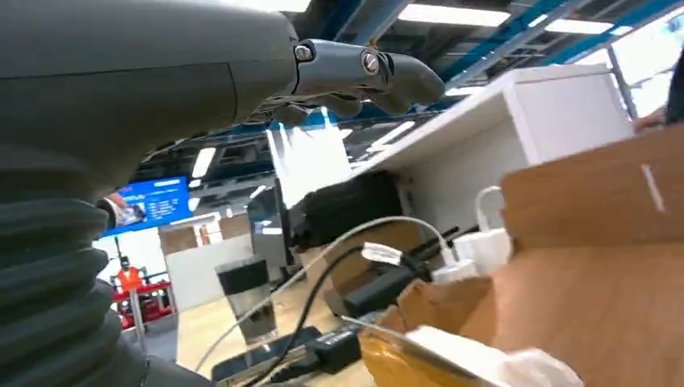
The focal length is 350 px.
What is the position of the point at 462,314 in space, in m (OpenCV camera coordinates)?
(0.078, 0.082, 0.236)

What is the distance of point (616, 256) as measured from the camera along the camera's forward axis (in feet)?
0.659

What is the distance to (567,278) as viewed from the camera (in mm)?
210

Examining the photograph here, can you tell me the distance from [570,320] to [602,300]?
0.019m

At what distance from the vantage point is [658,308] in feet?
0.514

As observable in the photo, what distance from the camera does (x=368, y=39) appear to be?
3.063 meters

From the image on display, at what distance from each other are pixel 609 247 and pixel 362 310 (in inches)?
11.58

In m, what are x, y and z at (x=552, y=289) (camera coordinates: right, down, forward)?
(0.125, 0.057, 0.210)

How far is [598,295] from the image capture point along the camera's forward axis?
0.184m

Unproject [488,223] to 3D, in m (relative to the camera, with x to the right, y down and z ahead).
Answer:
(0.140, 0.028, 0.345)

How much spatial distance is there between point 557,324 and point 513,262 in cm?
7.8

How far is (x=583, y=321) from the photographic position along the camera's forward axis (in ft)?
0.577

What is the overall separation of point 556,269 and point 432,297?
0.082m

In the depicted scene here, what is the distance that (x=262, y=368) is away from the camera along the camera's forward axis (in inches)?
16.58

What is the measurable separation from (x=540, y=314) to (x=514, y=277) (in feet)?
0.154

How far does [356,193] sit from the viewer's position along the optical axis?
0.696 m

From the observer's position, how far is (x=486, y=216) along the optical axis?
34.5 cm
